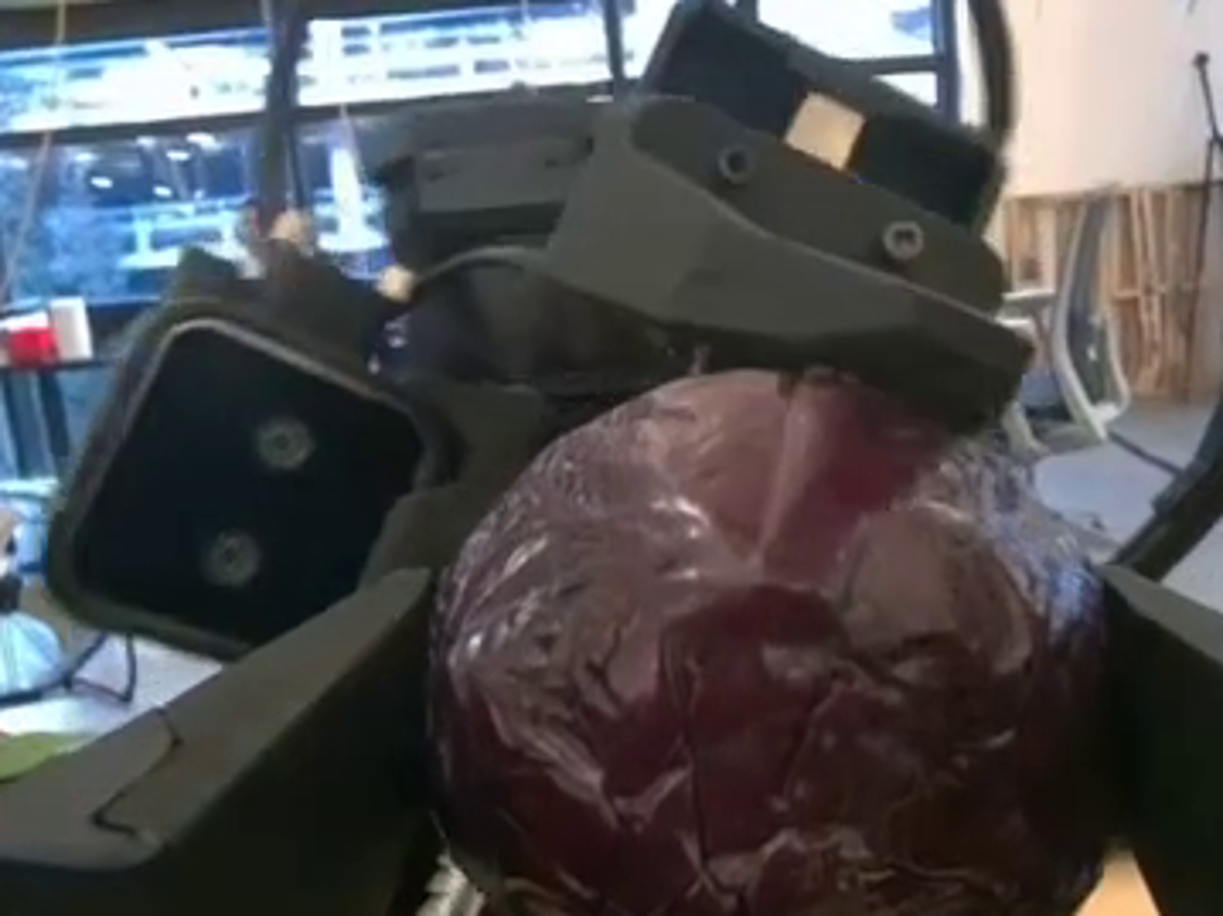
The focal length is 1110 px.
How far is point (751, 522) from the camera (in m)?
0.087
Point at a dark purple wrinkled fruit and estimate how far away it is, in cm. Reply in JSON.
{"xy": [771, 638], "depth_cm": 8.3}
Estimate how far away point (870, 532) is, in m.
0.087
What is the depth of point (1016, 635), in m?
0.089
